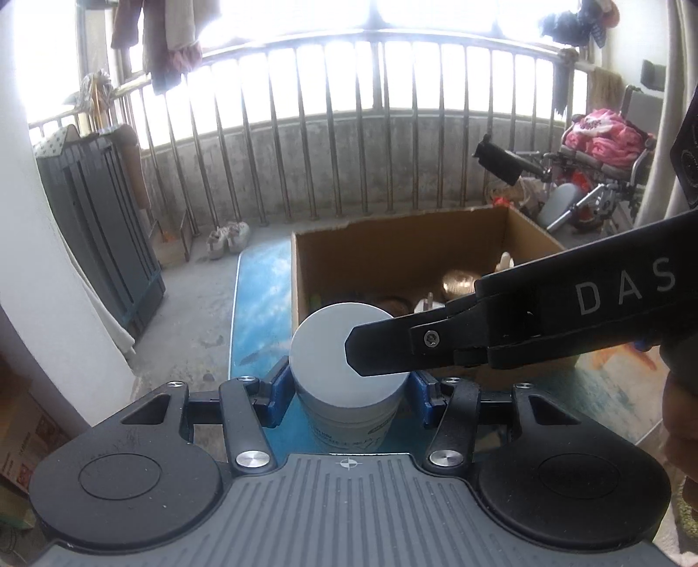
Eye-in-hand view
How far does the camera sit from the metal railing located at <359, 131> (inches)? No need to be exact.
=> 61 inches
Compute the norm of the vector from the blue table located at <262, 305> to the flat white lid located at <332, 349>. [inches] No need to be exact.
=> 14 inches
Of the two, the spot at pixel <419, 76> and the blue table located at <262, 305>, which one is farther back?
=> the spot at pixel <419, 76>
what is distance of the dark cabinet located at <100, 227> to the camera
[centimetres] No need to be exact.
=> 83 centimetres
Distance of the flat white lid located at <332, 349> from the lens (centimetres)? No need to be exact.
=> 12 centimetres
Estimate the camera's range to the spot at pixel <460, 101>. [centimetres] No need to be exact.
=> 144 centimetres
